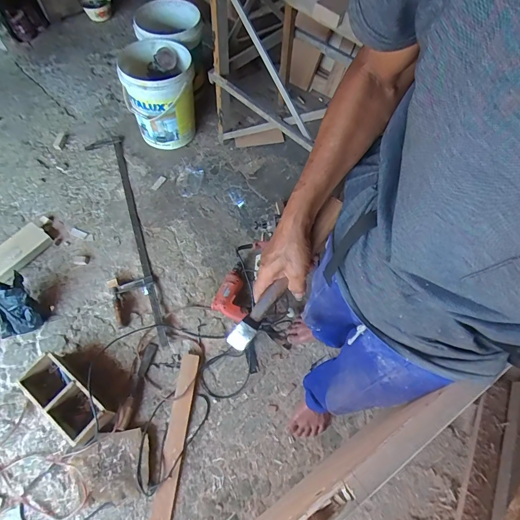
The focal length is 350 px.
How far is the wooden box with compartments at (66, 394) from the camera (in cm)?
111.3
